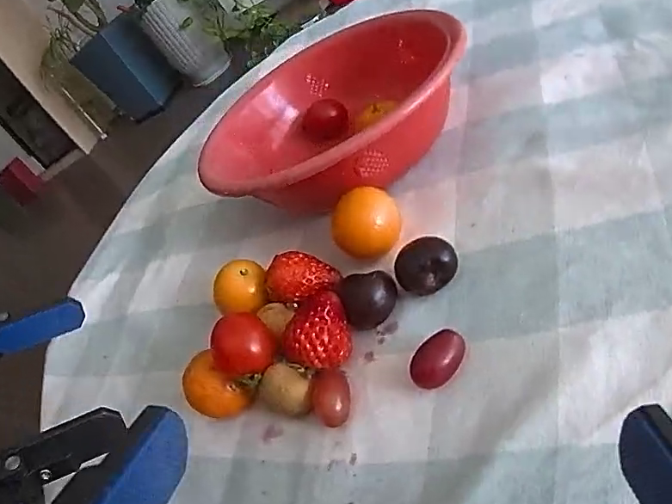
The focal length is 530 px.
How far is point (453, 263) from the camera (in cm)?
24.5
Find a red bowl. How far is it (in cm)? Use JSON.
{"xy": [401, 56], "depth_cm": 37.9}
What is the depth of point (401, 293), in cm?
26.6
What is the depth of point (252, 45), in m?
2.10
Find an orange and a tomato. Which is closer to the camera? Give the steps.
Orange: at (367, 223), depth ≈ 27.0 cm
Tomato: at (243, 343), depth ≈ 23.6 cm
Compare the depths: 23.6 < 27.0
Closer to the camera: tomato
